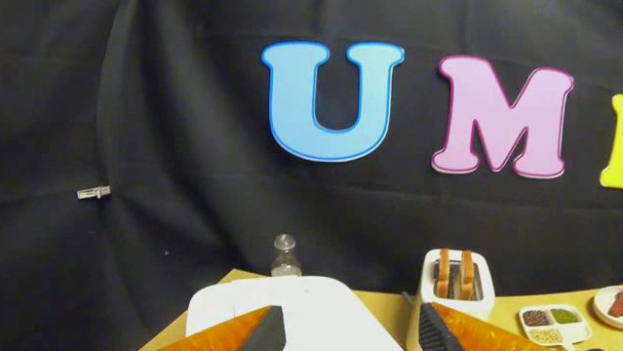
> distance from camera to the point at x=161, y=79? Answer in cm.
73.7 centimetres
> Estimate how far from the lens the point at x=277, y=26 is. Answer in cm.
68.5 centimetres
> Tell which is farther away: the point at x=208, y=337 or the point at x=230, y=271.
The point at x=230, y=271
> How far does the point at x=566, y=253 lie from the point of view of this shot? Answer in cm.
57.0 centimetres
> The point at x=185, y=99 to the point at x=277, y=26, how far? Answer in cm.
31.1 centimetres
